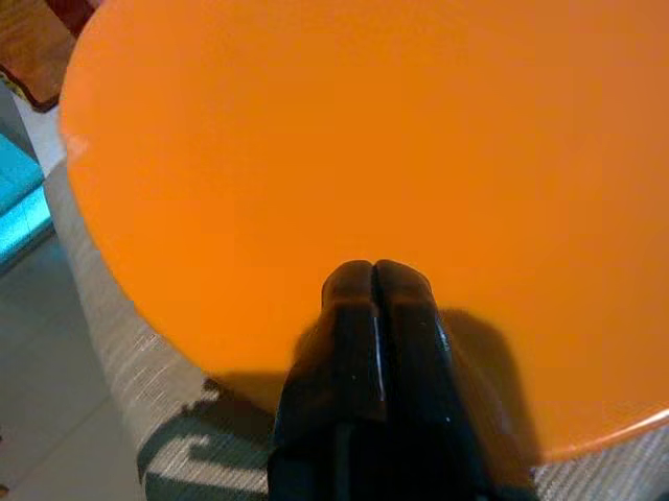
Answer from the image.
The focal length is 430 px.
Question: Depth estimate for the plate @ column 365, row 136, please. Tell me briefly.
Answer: 133 mm or so.

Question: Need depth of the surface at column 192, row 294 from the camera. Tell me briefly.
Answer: Around 123 mm.

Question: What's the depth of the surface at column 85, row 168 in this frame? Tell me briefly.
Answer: The camera is 150 mm from the surface at column 85, row 168.

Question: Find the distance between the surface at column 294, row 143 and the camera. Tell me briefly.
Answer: About 138 mm from the camera.

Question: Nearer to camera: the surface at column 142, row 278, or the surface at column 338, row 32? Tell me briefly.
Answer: The surface at column 142, row 278 is nearer.

